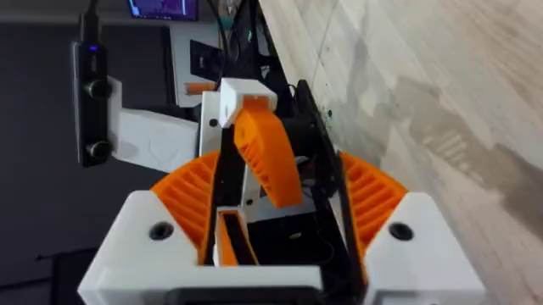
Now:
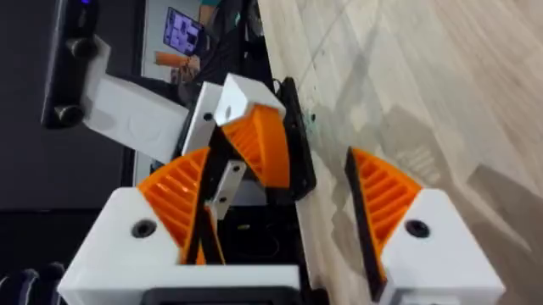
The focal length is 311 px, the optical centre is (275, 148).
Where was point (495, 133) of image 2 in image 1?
[502, 89]
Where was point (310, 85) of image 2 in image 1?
[322, 82]
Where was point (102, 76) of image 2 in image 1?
[120, 110]
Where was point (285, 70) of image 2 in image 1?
[297, 74]
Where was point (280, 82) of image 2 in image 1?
[295, 86]
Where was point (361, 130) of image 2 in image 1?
[373, 113]
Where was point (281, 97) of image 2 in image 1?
[297, 100]
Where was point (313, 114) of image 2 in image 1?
[329, 110]
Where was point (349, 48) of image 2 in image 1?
[349, 38]
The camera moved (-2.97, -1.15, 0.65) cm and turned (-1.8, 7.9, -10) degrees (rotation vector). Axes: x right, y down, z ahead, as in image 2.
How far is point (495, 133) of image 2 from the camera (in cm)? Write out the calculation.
Same point in image 1: (502, 89)
Lens distortion: small
Corrected for the turn = (502, 89) rotated by (1.8, -7.9, 10) degrees = (450, 118)
Disparity in x = 450 − 495 = -45 px
Pixels from centre = 450 − 275 = 175 px
Depth = (focal length × move right − pixels from centre × move ahead) ÷ disparity = (311 × (-2.97) − 175 × 0.65) ÷ (-45) = (-923.67 − 113.75) ÷ (-45) = -1037.42 ÷ (-45) = 23.1 cm
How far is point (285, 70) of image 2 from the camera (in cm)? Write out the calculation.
Same point in image 1: (297, 74)
Lens distortion: small
Corrected for the turn = (297, 74) rotated by (1.8, -7.9, 10) degrees = (268, 65)
Disparity in x = 268 − 285 = -17 px
Pixels from centre = 268 − 275 = -7 px
Depth = (focal length × move right − pixels from centre × move ahead) ÷ disparity = (311 × (-2.97) − (-7) × 0.65) ÷ (-17) = (-923.67 − (-4.55)) ÷ (-17) = -919.12 ÷ (-17) = 54.1 cm
